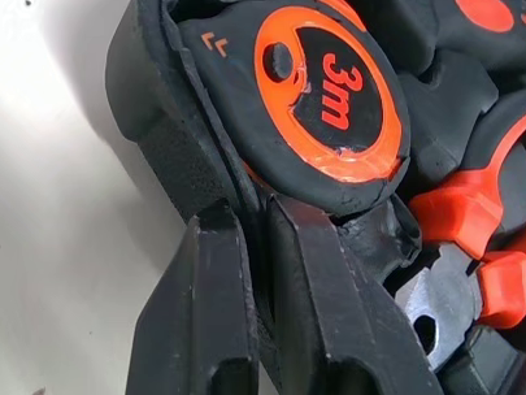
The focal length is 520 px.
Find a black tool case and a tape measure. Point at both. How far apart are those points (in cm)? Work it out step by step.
Black tool case: pixel (517, 389), depth ≈ 13.0 cm
Tape measure: pixel (301, 83), depth ≈ 11.4 cm
Gap in the image plane ≈ 9.5 cm
Depth gap = 13.0 - 11.4 = 1.6 cm
Total distance = sqrt(gap in the image plane^2 + depth gap^2) = sqrt(9.5^2 + 1.6^2) = 9.6 cm
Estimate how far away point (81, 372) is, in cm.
11.1
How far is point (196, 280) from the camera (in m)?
0.071
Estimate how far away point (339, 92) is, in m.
0.119
